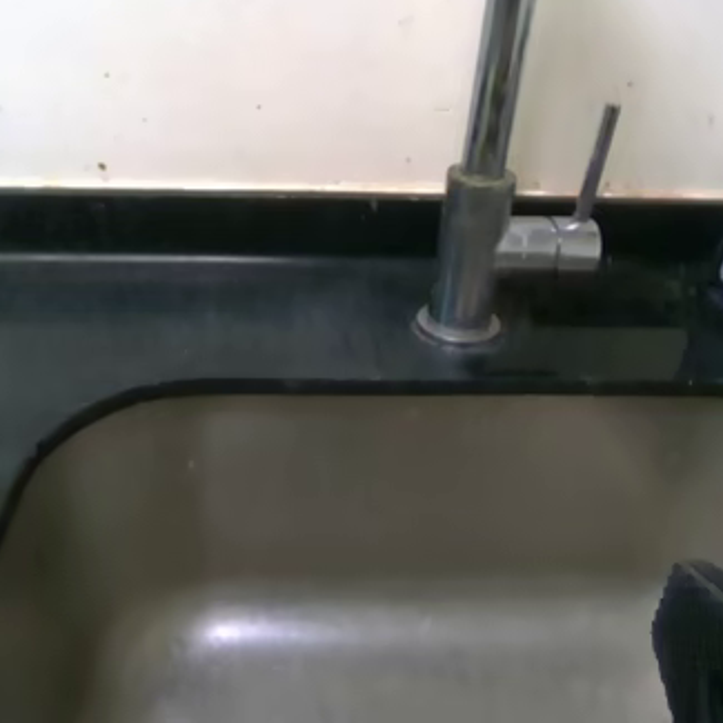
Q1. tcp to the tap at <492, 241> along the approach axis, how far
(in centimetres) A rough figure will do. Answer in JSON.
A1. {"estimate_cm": 31}

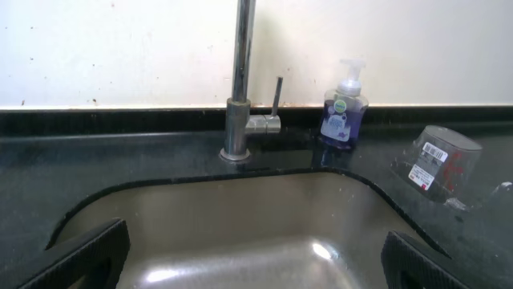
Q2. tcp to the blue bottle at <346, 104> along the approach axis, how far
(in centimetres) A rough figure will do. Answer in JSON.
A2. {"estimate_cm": 39}

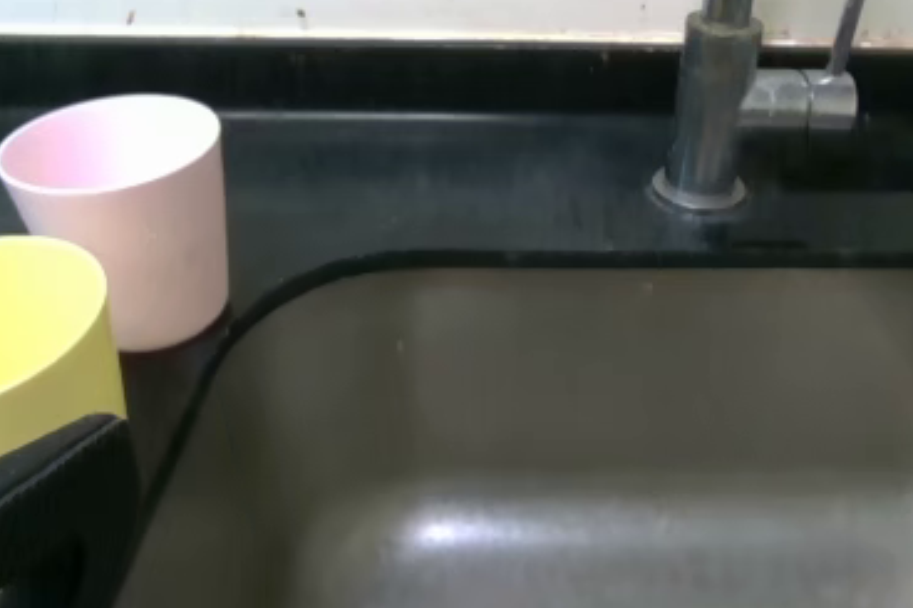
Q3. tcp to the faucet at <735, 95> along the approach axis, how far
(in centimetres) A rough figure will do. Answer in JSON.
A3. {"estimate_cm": 31}

